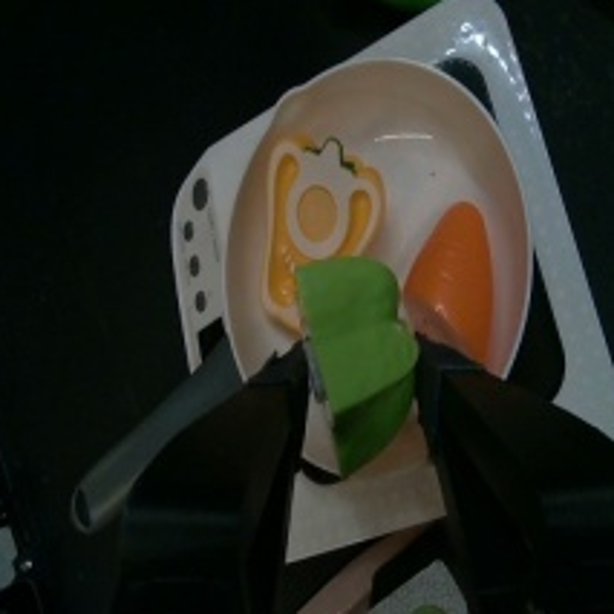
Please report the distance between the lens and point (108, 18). 11.4 in
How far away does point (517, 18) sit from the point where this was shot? 8.2 in
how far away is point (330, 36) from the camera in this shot 9.2 in
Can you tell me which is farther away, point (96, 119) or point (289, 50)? point (96, 119)
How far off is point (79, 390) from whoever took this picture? 10.5 in
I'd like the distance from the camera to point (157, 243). 10.2 in
